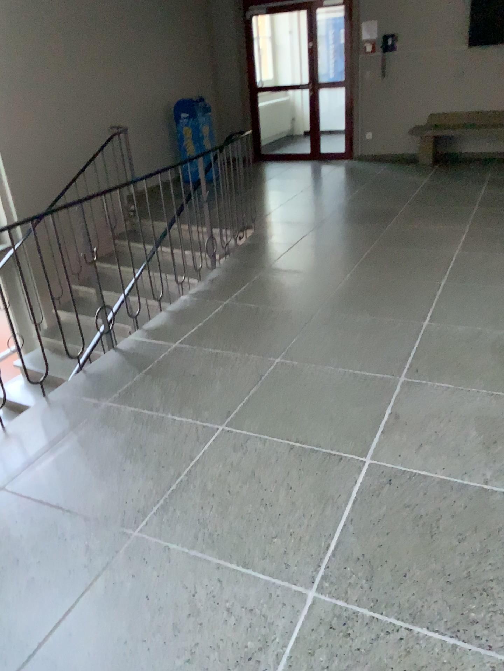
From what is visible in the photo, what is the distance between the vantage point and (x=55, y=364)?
3023 millimetres

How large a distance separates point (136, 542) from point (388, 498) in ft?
3.05

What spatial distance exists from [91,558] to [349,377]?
1512mm

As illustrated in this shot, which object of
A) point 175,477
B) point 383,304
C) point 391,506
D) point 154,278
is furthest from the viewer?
point 154,278

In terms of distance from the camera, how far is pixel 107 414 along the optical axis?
2.74 meters

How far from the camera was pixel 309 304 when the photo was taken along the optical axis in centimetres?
373

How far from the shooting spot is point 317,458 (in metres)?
2.31

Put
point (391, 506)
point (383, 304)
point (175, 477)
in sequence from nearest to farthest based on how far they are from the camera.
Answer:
point (391, 506) < point (175, 477) < point (383, 304)

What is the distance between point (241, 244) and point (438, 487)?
10.5ft

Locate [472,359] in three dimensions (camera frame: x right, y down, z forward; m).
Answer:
(1.16, 0.16, 2.91)

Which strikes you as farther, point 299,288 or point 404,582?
point 299,288

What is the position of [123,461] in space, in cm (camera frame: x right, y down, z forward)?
(-55, 58, 241)

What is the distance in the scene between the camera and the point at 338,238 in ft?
15.9

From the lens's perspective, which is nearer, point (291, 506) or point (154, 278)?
point (291, 506)

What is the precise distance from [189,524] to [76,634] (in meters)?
0.51

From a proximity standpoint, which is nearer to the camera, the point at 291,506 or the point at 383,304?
the point at 291,506

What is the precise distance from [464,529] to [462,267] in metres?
2.59

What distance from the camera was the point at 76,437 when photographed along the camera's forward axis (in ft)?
8.48

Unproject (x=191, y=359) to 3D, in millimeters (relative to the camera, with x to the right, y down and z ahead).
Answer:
(-339, 177, 3184)

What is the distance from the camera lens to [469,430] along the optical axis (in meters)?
2.38

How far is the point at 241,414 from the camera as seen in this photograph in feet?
8.68

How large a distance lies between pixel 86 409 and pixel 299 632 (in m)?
1.59

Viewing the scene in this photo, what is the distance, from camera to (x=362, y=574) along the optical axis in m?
1.78
